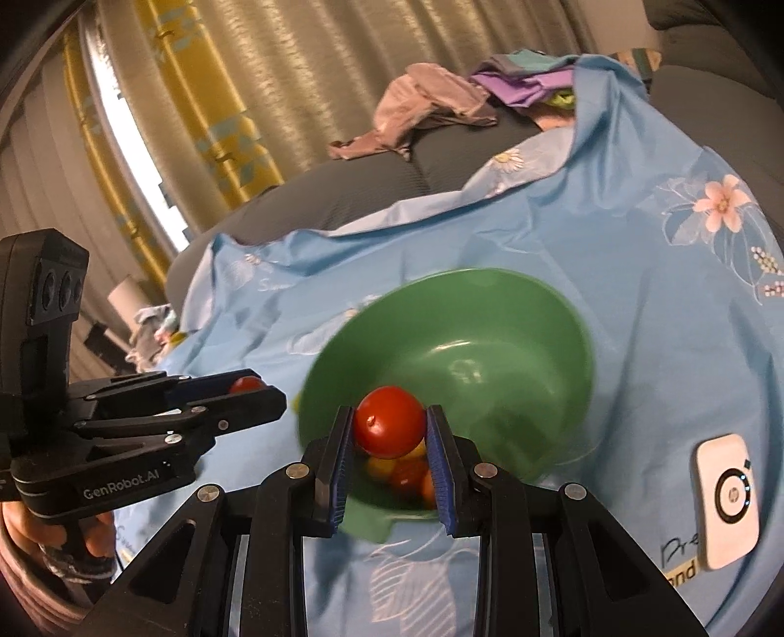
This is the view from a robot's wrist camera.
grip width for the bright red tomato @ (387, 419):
27 millimetres
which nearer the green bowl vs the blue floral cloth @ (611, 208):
the green bowl
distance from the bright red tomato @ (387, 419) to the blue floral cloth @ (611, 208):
526 millimetres
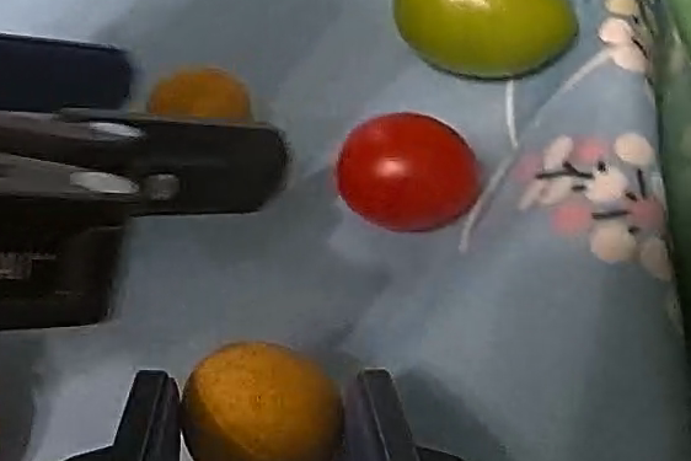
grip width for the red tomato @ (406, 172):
31 millimetres
